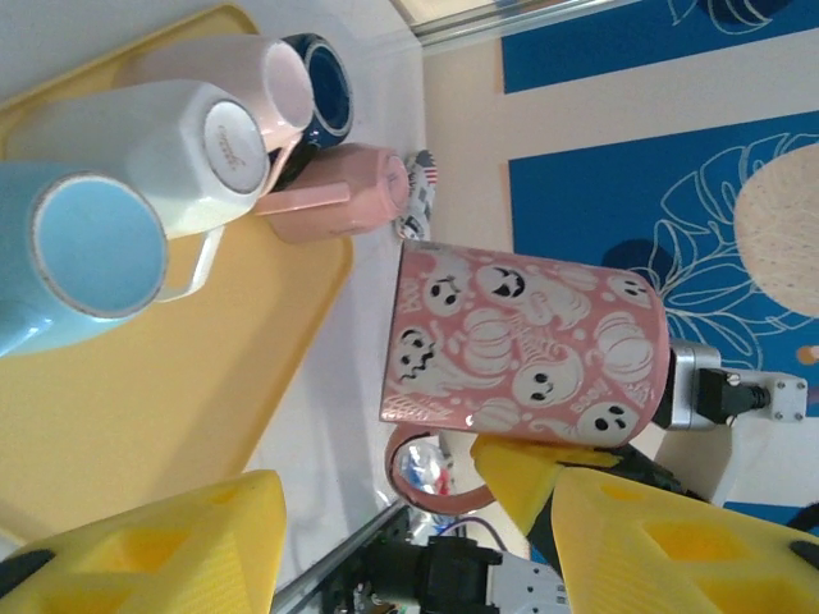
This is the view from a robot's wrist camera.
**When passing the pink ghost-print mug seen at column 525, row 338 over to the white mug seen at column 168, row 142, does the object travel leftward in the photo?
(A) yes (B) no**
(A)

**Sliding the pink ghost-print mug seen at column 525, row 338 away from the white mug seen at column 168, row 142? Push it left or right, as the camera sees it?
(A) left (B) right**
(B)

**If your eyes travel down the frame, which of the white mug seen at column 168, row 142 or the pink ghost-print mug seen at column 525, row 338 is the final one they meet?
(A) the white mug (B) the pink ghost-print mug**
(B)

